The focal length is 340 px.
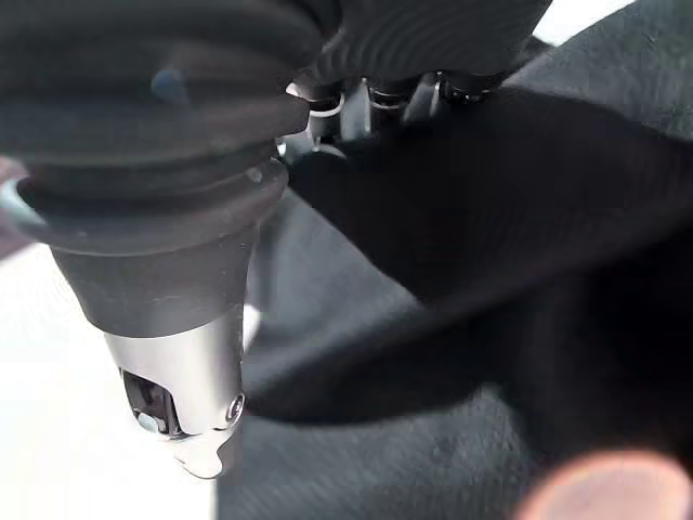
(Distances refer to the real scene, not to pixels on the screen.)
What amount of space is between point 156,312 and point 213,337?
13 mm

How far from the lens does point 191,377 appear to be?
0.243 ft

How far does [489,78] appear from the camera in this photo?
9.6 centimetres

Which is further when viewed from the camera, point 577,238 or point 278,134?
point 577,238

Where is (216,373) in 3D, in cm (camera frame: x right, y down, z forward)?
(-2.6, 2.2, 7.7)

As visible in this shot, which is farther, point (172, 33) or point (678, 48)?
point (678, 48)

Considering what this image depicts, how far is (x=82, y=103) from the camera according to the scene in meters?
0.04

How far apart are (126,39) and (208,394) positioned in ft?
0.22

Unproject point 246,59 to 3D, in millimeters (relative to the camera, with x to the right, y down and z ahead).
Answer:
(-12, -31, 49)

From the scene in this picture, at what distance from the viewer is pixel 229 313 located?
73mm

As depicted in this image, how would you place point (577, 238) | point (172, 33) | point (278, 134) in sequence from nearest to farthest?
point (172, 33), point (278, 134), point (577, 238)

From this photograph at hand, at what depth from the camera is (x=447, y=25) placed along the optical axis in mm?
75

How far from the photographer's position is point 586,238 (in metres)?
0.09

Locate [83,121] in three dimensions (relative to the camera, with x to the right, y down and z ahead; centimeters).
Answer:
(-3.2, -2.0, 4.4)

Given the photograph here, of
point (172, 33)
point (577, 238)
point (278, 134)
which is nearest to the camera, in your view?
point (172, 33)

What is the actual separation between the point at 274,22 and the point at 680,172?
9.7cm

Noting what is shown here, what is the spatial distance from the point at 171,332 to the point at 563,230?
0.10m

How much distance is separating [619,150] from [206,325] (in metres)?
0.11

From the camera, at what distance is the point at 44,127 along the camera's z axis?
0.04 meters

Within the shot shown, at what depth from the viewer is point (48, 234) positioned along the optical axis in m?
0.05

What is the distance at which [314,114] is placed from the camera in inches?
4.46

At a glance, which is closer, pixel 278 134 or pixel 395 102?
pixel 278 134
